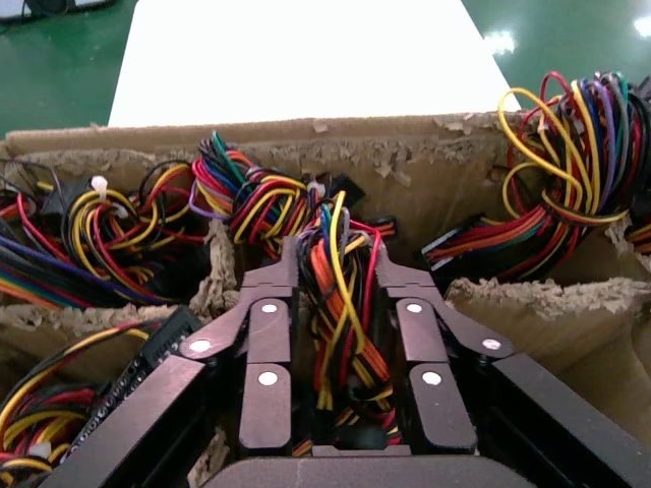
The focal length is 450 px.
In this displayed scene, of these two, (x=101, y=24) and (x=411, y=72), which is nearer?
(x=411, y=72)

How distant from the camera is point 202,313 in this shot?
16.7 centimetres

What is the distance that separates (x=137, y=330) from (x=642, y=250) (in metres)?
0.216

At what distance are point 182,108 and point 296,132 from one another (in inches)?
17.97

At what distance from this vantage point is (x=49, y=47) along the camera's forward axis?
6.102 feet

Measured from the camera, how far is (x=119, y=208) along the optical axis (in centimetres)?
19.3

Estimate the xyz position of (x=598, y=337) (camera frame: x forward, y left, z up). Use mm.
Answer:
(195, -117, -40)

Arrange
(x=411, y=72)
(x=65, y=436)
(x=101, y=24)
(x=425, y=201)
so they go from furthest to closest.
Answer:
(x=101, y=24), (x=411, y=72), (x=425, y=201), (x=65, y=436)

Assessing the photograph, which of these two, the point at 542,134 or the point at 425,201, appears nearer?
the point at 542,134

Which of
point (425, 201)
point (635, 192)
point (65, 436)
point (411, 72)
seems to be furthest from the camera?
point (411, 72)

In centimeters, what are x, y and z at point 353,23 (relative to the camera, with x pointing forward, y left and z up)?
(71.4, -4.4, 35.2)

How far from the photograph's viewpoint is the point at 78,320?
16.4 cm

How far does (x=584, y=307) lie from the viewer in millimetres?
179

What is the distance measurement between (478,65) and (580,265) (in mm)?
526

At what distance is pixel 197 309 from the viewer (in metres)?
0.166

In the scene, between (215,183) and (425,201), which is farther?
(425,201)

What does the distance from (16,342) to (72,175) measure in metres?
0.080

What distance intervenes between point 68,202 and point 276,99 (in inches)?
18.48

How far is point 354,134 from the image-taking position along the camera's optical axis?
0.680 feet

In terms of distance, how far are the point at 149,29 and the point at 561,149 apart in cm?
71.8

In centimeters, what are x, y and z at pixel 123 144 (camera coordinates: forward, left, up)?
(20.1, 9.4, 4.6)

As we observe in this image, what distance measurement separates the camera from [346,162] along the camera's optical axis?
8.43 inches

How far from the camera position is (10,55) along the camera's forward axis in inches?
72.02
